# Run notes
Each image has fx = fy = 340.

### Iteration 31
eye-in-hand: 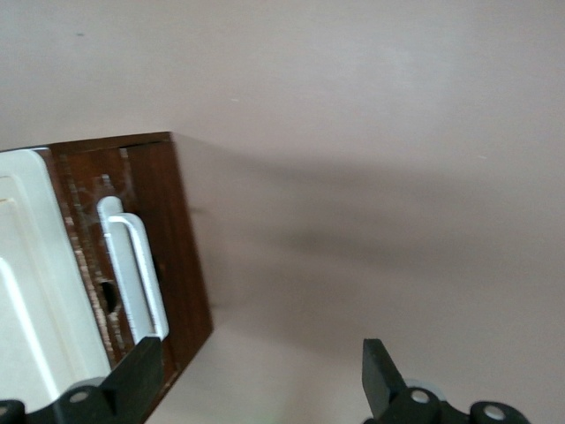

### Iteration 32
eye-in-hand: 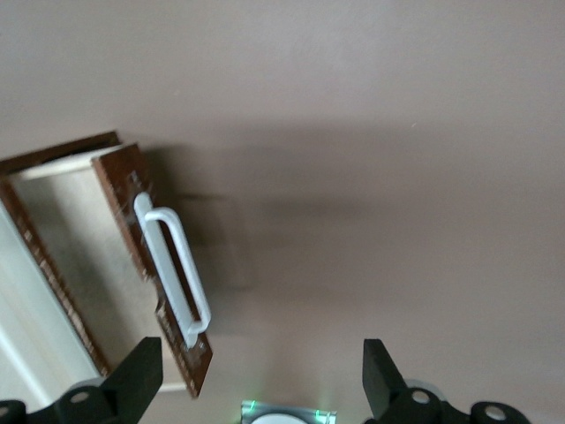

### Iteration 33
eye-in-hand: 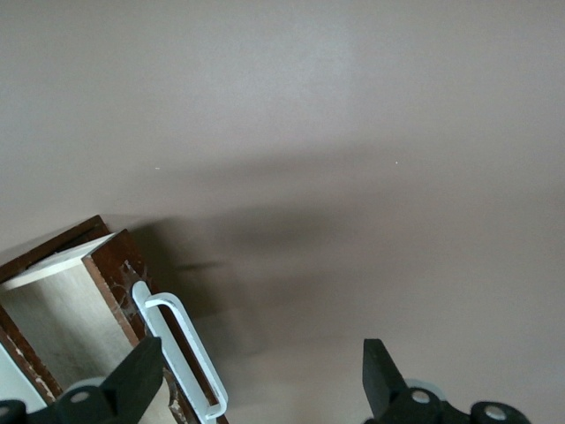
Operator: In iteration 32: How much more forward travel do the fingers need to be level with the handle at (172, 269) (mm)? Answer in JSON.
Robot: {"result_mm": 250}
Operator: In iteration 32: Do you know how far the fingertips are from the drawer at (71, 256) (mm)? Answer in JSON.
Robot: {"result_mm": 383}
